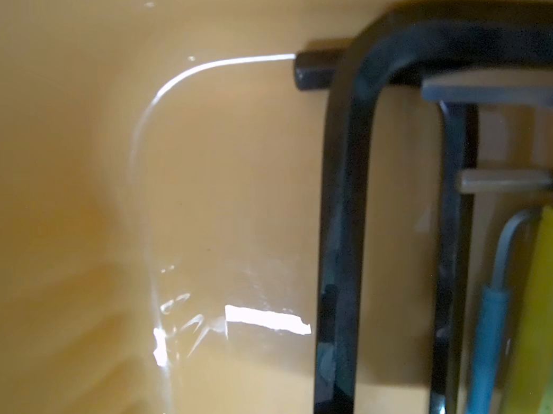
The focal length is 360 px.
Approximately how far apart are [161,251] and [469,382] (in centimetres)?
9.4

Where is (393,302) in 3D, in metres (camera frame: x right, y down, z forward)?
(0.032, 0.025, 0.093)

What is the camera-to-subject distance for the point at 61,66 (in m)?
0.077

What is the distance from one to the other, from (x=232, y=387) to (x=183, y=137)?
7.3 centimetres

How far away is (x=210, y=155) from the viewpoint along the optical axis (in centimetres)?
9.6

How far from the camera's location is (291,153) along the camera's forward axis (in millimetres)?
91

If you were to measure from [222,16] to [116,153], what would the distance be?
42mm

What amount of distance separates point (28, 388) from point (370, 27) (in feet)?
0.342

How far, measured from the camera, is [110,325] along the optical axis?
106 millimetres

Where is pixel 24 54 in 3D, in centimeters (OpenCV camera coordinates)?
(-4.3, -2.4, 7.1)

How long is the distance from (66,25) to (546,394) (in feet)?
0.419

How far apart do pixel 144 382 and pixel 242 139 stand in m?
0.080

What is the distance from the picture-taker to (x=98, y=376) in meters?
0.104

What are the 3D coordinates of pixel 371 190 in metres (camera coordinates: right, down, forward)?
(0.024, -0.004, 0.088)

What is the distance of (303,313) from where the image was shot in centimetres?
10.1

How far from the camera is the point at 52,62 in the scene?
7.5 cm

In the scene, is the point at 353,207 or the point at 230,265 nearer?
the point at 353,207

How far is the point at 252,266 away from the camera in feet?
0.333

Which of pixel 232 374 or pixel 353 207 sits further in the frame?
pixel 232 374

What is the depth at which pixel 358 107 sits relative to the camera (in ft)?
0.229

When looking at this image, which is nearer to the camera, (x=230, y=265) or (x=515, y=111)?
(x=515, y=111)
